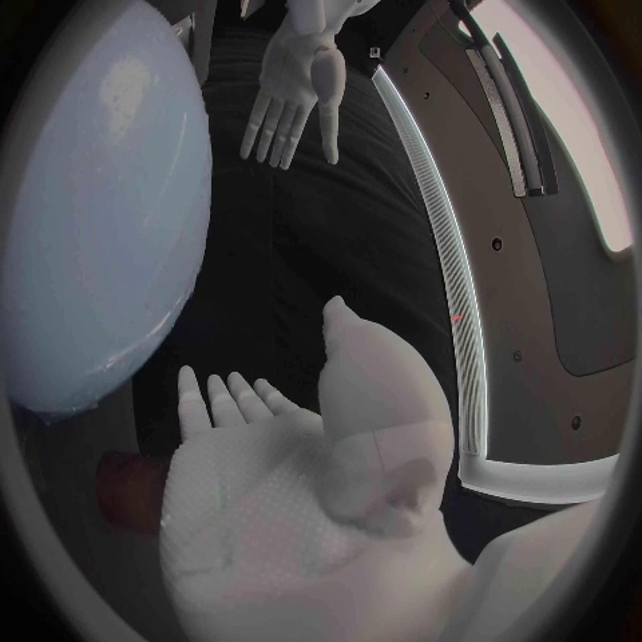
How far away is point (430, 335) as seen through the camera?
100.9cm

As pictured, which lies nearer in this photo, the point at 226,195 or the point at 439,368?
the point at 226,195

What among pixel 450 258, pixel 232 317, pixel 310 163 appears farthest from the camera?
pixel 450 258

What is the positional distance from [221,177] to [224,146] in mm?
159

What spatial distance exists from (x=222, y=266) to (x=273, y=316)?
226 millimetres

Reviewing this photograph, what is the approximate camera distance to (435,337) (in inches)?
40.59

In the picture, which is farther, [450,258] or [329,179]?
[450,258]

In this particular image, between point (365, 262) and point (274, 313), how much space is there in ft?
1.654

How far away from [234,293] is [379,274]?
690 millimetres

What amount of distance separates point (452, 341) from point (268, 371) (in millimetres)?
1317

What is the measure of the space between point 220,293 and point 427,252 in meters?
1.345

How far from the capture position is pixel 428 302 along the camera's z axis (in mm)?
1055

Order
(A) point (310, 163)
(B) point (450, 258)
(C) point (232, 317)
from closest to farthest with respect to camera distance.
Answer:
1. (C) point (232, 317)
2. (A) point (310, 163)
3. (B) point (450, 258)

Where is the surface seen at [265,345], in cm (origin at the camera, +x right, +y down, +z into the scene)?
(-16.7, 6.7, 58.5)

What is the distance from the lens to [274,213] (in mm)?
673

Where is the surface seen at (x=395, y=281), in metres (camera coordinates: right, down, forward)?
(0.441, -0.174, 0.939)

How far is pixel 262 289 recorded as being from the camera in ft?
2.004

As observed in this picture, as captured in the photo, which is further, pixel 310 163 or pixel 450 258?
pixel 450 258

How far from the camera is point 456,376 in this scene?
1110mm

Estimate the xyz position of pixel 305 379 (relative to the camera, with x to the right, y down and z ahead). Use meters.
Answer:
(-0.036, 0.165, 0.622)

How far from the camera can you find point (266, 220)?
654 mm

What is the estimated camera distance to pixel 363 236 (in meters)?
0.881

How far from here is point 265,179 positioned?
673 mm
